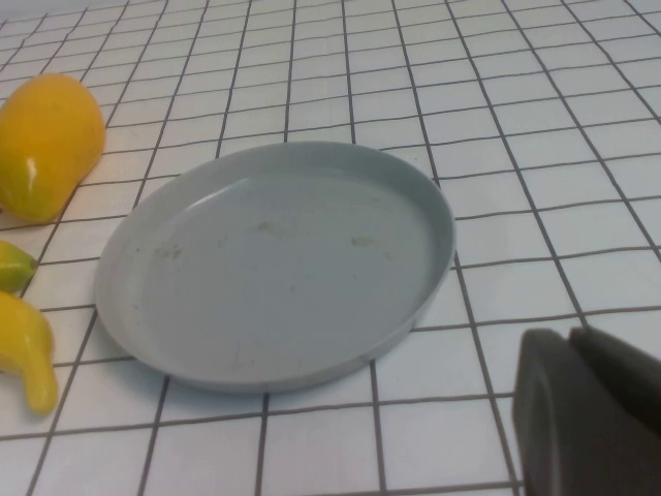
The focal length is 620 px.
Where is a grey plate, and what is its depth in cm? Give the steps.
Pixel: (280, 264)
Endpoints: (98, 313), (455, 223)
Size in pixels = sqrt((455 - 98)**2 + (313 - 223)**2) = 368 px
Physical size ~ 19.8 cm
Distance = focal length * physical size / size in pixels = 620 * 19.8 / 368 = 33.4 cm
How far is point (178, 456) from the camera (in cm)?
28.5
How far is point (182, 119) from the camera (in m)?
0.536
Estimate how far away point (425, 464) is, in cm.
26.5
